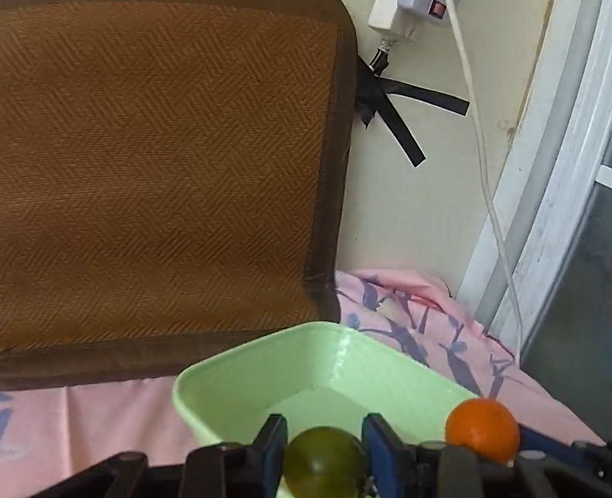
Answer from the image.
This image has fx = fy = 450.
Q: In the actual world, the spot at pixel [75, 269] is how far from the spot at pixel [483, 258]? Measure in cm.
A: About 51.4cm.
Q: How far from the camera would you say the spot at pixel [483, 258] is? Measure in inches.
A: About 23.7in.
